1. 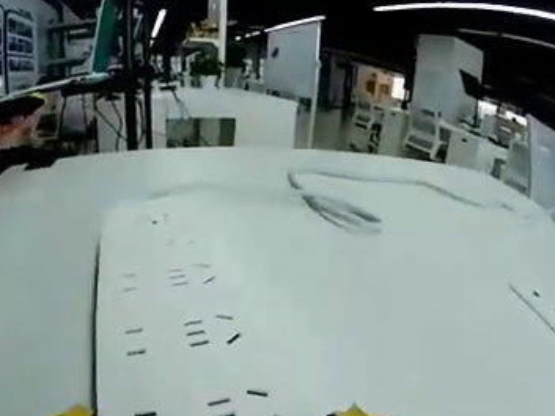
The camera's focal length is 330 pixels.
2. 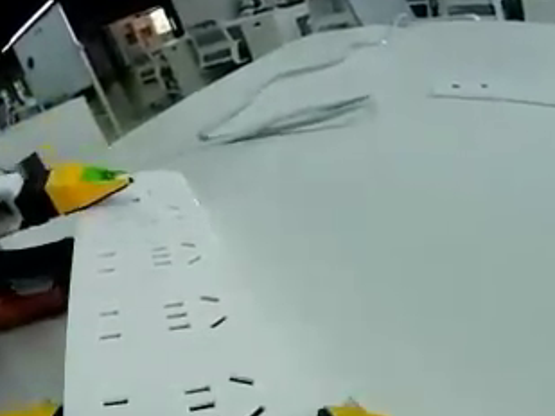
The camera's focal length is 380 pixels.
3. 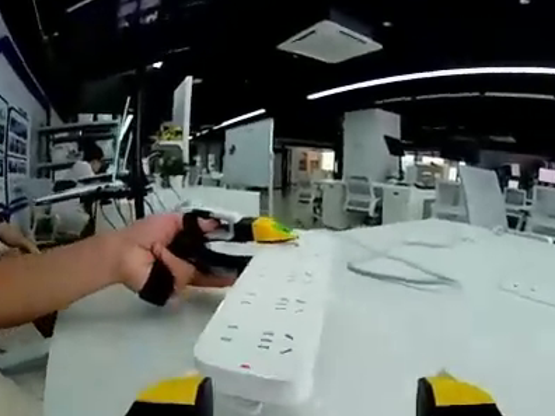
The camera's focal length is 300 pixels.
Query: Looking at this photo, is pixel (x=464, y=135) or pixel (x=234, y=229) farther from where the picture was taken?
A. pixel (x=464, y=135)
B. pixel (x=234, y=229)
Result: A
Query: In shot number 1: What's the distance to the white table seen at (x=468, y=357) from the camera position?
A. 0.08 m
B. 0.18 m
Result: B
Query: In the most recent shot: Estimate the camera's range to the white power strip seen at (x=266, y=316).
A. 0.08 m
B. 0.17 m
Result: B
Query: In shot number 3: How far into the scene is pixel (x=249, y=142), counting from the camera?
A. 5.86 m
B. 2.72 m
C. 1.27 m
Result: B
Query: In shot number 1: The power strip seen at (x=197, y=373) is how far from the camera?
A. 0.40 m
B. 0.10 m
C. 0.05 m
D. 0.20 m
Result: B
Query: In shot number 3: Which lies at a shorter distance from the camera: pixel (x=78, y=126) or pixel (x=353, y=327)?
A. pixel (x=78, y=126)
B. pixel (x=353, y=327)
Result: B
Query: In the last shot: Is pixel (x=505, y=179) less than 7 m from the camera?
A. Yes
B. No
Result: A
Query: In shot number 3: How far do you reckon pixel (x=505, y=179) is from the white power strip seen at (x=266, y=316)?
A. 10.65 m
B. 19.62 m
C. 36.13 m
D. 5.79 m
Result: D
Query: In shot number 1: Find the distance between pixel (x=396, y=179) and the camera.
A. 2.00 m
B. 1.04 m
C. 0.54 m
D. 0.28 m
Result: C
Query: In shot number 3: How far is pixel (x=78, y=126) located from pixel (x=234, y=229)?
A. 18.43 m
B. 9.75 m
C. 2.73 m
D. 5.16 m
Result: D
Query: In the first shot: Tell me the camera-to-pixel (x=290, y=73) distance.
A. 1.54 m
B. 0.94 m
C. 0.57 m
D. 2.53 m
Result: D
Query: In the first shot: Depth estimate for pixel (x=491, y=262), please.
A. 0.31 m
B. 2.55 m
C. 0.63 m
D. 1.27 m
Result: A
